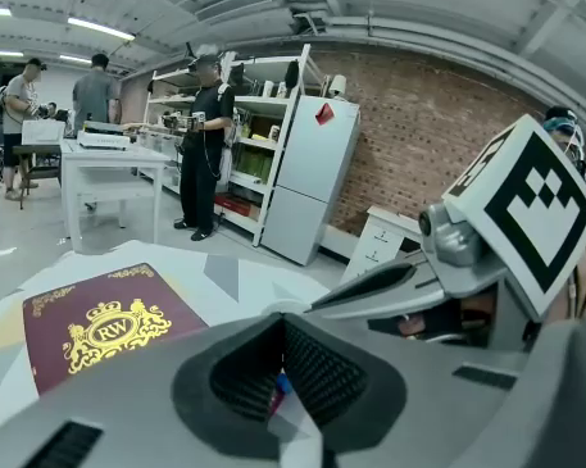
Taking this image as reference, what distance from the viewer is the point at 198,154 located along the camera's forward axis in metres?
1.456

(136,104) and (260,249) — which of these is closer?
(260,249)

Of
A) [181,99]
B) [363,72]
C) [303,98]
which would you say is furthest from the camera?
[181,99]

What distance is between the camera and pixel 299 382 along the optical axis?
0.294ft

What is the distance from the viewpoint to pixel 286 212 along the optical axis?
5.831 ft

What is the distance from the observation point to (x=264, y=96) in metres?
1.597

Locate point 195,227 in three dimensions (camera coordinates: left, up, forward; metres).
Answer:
(1.023, 0.057, 1.885)

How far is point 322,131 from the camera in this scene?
1463mm

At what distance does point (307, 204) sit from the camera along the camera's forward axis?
167.9 cm

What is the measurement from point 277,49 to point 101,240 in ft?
9.884

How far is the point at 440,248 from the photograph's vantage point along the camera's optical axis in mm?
105

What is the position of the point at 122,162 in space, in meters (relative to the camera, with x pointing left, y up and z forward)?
(0.875, 0.358, 0.740)

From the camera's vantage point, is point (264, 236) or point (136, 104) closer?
point (264, 236)

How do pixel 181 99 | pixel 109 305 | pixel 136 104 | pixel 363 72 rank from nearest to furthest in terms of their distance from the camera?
pixel 109 305 → pixel 363 72 → pixel 181 99 → pixel 136 104

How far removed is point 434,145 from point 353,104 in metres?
0.993

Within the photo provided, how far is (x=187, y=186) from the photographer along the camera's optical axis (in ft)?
5.412

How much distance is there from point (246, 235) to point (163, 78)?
2.983 metres

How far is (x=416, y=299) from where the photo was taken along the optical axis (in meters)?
0.094

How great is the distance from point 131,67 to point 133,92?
83.4 centimetres

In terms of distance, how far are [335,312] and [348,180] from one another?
2.123m

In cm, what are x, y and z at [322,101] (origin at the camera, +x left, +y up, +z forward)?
(-26.2, 108.8, 139.1)

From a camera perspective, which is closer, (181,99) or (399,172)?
(399,172)

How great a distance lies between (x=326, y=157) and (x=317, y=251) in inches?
44.14
